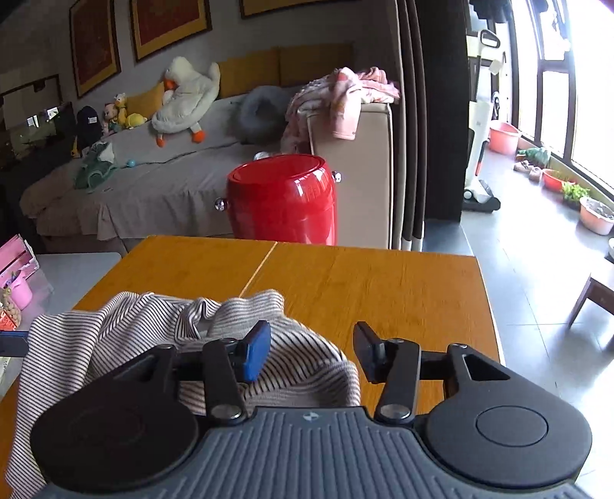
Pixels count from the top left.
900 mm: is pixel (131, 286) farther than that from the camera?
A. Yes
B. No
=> B. No
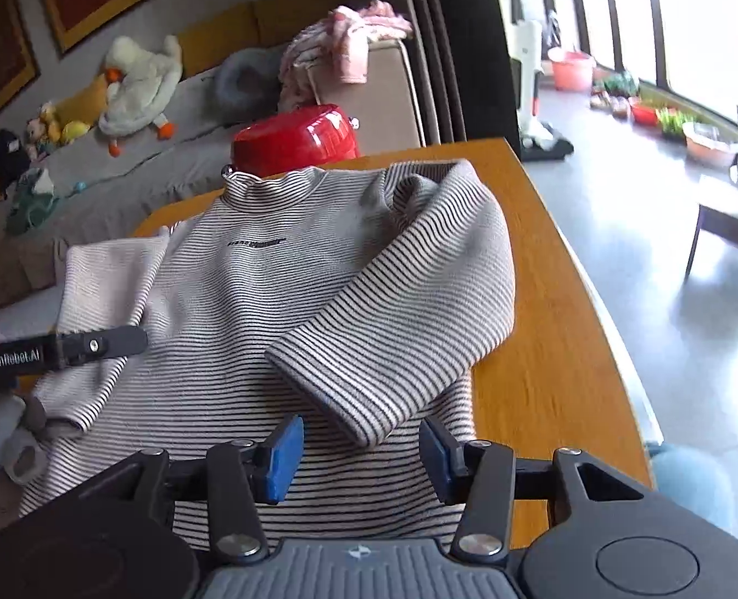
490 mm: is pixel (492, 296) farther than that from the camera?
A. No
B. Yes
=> A. No
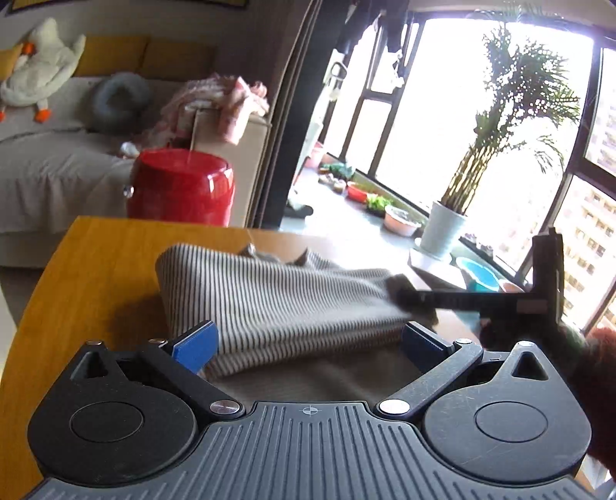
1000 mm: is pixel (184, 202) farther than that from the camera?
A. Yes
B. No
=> B. No
